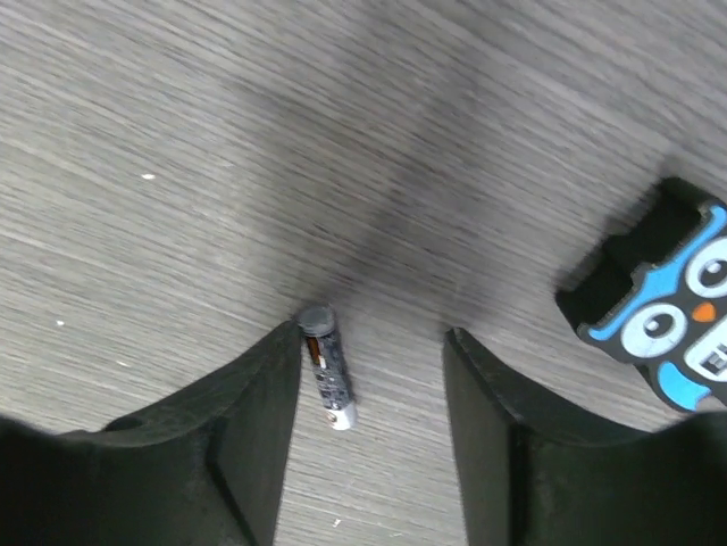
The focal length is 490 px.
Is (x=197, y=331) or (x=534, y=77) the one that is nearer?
(x=534, y=77)

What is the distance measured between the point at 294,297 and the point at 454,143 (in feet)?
0.207

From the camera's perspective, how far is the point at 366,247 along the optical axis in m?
0.139

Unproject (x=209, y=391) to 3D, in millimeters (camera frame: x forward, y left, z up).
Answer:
(90, 28, -21)

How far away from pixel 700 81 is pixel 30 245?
7.14 inches

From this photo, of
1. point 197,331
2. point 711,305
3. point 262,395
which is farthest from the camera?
point 197,331

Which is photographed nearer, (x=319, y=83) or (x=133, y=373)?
(x=319, y=83)

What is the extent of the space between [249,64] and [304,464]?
0.136m

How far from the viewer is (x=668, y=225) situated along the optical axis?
125 millimetres

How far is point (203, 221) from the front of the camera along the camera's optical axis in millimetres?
135

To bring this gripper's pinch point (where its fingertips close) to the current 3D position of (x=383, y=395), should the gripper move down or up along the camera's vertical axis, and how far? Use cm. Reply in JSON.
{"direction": "down", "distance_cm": 2.4}

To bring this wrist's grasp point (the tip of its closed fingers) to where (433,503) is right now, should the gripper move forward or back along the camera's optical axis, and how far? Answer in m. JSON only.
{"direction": "forward", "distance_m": 0.043}

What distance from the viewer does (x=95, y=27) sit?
11.3cm

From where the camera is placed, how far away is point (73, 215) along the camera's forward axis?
0.440ft

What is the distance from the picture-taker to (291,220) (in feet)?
0.443

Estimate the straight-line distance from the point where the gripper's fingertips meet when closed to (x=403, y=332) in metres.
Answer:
0.011

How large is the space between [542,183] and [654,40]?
0.041m

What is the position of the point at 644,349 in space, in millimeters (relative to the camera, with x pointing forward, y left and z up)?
(134, -79, -22)

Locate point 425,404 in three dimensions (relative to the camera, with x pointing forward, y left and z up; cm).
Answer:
(16.7, -2.1, -4.5)

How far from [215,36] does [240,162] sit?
1.15 inches

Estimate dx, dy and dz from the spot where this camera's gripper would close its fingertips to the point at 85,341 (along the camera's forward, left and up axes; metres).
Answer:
(0.005, 0.088, -0.004)

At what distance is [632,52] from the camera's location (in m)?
0.115

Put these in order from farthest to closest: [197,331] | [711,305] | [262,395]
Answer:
[197,331]
[711,305]
[262,395]

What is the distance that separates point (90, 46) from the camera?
0.115 metres

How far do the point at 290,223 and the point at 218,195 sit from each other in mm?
20

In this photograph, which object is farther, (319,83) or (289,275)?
(289,275)

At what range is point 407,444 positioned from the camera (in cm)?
17.6
